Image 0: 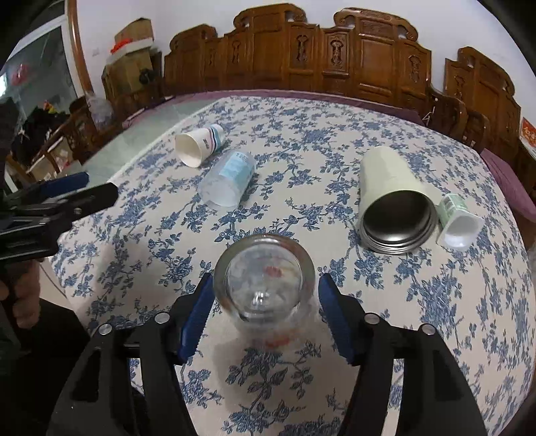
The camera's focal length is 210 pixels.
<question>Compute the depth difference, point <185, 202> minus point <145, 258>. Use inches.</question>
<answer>2.5 in</answer>
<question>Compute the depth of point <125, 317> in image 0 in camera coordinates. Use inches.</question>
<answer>7.2 in</answer>
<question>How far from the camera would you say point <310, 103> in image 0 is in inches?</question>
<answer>22.5 in</answer>
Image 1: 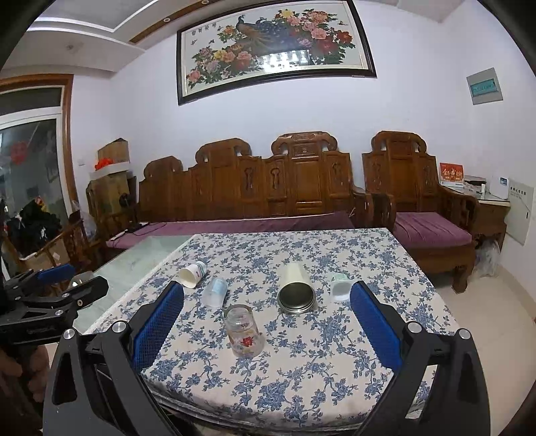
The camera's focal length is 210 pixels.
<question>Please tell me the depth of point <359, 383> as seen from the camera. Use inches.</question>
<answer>10.0 in</answer>
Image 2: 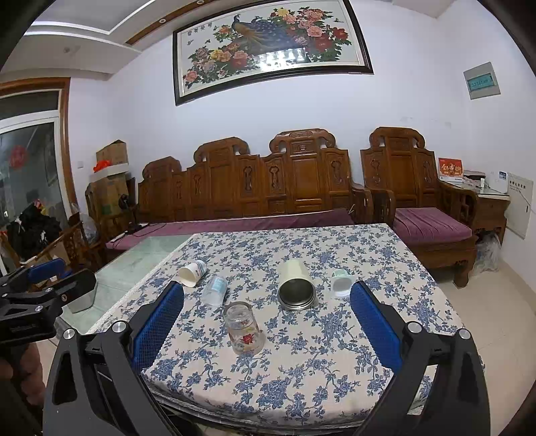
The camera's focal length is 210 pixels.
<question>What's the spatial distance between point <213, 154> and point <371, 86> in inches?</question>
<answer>57.9 in</answer>
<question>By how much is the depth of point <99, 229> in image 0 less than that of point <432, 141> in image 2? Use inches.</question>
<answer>37.0 in</answer>
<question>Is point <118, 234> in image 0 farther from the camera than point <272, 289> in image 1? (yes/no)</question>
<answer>no</answer>
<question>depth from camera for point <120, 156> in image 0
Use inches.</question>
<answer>19.3 in</answer>
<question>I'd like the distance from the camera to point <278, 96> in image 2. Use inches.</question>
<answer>56.6 in</answer>
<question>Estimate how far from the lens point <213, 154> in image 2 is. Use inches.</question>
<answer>66.4 in</answer>
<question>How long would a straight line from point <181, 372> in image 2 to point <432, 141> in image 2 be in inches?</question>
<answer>82.2 in</answer>
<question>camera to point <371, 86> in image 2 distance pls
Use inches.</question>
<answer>48.7 in</answer>
